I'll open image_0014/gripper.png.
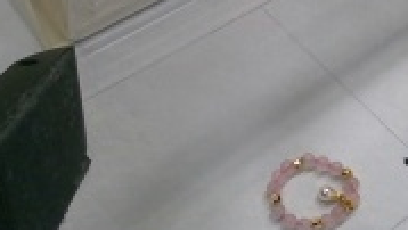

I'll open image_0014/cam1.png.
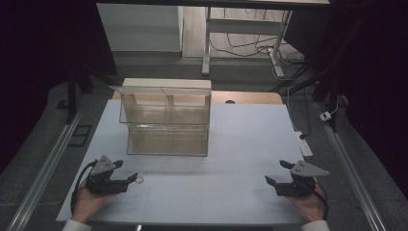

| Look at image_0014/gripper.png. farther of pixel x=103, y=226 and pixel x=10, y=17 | Pixel x=10, y=17 |
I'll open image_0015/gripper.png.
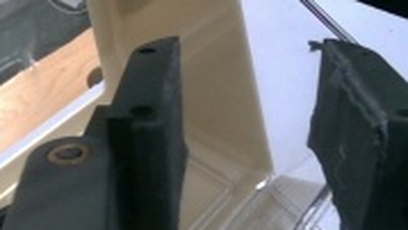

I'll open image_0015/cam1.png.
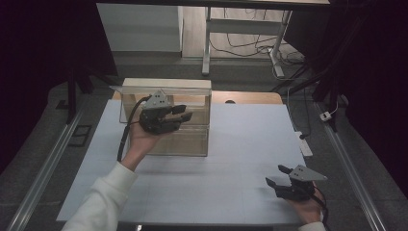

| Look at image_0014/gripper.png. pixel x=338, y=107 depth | 17 centimetres |
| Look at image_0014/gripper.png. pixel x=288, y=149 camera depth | 16 centimetres |
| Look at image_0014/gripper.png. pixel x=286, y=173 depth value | 15 centimetres |
